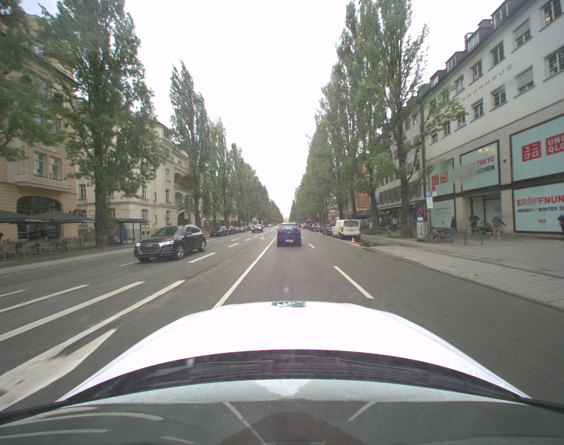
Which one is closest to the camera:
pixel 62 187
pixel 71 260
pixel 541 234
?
pixel 71 260

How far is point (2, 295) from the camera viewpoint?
17.3ft

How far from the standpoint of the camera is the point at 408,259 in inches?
330

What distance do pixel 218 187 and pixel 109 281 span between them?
46.0 meters

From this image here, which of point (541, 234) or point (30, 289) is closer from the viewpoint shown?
point (30, 289)

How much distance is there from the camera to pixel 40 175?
1995 cm

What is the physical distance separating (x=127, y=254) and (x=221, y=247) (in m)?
5.78

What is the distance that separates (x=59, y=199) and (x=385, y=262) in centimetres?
3073

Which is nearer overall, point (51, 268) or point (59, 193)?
point (51, 268)

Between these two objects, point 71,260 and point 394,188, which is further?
point 394,188

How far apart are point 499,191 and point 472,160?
3.61m

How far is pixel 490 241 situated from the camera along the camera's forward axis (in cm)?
1284

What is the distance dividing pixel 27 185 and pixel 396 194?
139ft

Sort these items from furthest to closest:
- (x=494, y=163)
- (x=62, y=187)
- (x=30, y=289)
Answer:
(x=62, y=187) → (x=494, y=163) → (x=30, y=289)

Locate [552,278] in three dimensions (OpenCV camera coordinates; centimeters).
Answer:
(656, 138, 520)

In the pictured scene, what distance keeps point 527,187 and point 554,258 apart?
457 inches

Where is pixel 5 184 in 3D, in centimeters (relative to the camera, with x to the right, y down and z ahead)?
(-2351, -306, 1772)

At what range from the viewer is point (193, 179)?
37570 millimetres

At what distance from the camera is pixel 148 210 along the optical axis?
35846 mm

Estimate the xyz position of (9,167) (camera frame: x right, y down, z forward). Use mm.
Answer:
(-23589, -4543, 18035)

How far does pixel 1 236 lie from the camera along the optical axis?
15663 millimetres

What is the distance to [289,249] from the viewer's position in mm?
12928

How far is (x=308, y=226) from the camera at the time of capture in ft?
169
